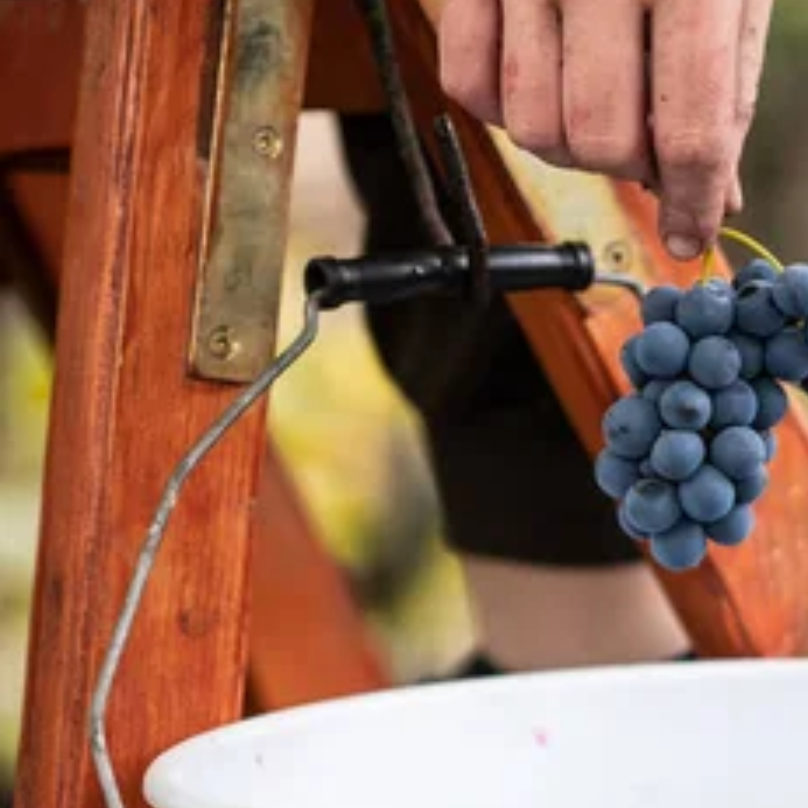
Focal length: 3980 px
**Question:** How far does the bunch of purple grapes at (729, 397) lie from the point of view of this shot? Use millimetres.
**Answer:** 1104

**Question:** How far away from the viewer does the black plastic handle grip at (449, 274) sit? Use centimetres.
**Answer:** 115.2

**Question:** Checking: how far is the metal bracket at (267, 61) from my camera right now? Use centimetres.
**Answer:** 114.8

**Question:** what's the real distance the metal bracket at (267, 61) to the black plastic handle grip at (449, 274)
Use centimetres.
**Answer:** 8.1

